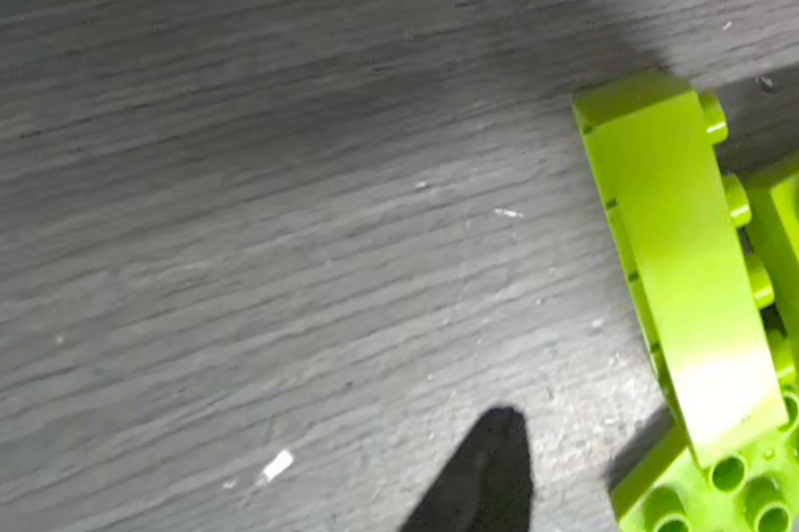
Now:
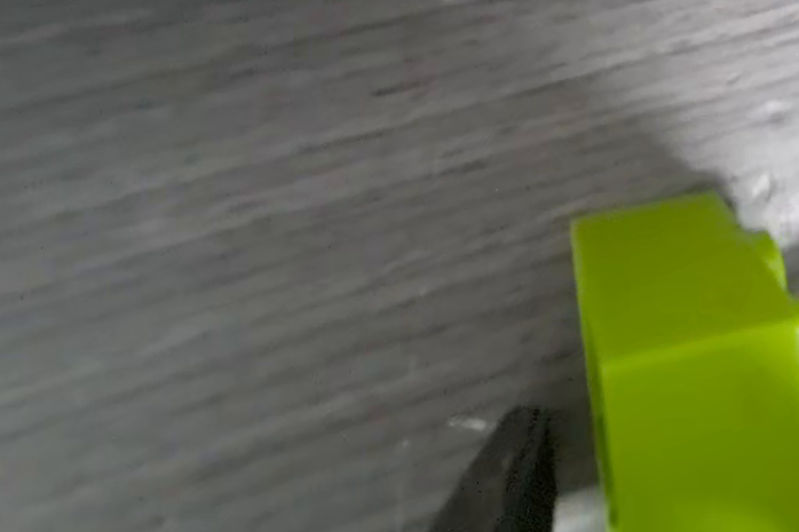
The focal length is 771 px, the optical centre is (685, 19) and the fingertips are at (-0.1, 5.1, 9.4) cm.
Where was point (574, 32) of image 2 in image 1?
out of view
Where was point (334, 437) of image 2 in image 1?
[427, 215]
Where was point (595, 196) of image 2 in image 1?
[585, 72]
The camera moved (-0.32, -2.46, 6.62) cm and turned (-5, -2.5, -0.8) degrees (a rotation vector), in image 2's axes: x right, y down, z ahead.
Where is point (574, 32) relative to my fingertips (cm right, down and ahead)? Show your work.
Same point in image 1: out of view, so can't triangulate
Depth by eye ≈ 9.3 cm
Right of the camera = (x - centre x) · depth / focal length = (574 - 685) · 9.3 / 771 = -1.3 cm
Down from the camera = (y - centre y) · depth / focal length = (32 - 19) · 9.3 / 771 = 0.2 cm
From the fingertips = (right, down, depth) - fingertips = (-1.3, 0.2, 9.3) - (-0.1, 5.1, 9.4) = (-1.2, -4.9, -0.1) cm
Between the fingers? no
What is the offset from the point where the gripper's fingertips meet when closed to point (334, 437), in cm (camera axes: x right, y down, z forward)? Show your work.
Same point in image 1: (427, 215)
Lens distortion: small
Without the rotation = (427, 215) rotated by (5, 2.5, 0.8) degrees = (466, 139)
Shift in y = 139 - 437 = -298 px
Pixels from centre = 139 - 19 = 120 px
Depth = (focal length · move down - pixels from centre · move ahead) / shift = (771 · (-2.46) - 120 · 6.62) / (-298) = (-1896.66 - 794.4) / (-298) = -2691.06 / (-298) = 9.0 cm
Right of the camera ≈ -4.1 cm
Down from the camera ≈ 4.6 cm
From the fingertips = (right, down, depth) - fingertips = (-4.1, 4.6, 9.0) - (-0.1, 5.1, 9.4) = (-4.0, -0.5, -0.4) cm
Between the fingers? maybe
